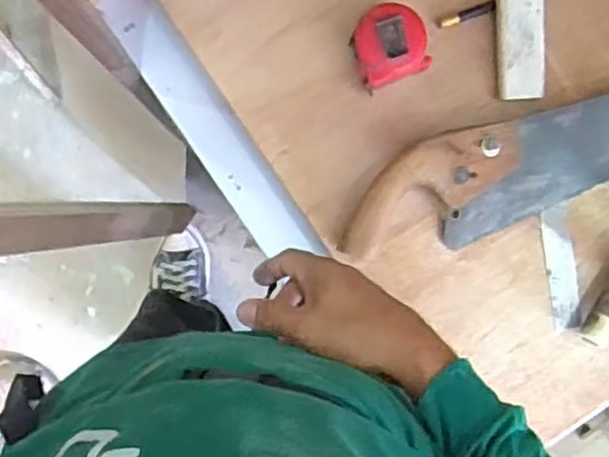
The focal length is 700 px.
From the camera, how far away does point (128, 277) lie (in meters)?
1.41

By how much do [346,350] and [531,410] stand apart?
26.5 cm

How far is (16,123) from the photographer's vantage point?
143.1 centimetres

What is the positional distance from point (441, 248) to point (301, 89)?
19.4 cm

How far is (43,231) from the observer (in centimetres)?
56.6

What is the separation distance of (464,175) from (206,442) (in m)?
0.39

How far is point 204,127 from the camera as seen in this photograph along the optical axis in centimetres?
68.0

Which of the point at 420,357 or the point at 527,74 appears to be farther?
the point at 527,74

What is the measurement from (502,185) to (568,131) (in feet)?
0.26

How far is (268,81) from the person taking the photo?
65.8 centimetres

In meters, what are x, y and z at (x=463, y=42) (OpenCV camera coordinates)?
(0.149, -0.169, 0.664)

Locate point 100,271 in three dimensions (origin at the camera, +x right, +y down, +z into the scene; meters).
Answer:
(-0.399, 0.090, 1.406)

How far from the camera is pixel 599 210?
0.66 meters

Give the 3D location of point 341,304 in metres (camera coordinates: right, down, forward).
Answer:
(0.027, 0.055, 0.498)

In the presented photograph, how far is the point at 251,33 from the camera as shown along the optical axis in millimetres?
657

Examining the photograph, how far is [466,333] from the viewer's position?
64.9 centimetres

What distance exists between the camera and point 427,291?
0.64 m

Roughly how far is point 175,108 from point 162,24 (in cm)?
7.6

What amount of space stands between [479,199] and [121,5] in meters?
0.37
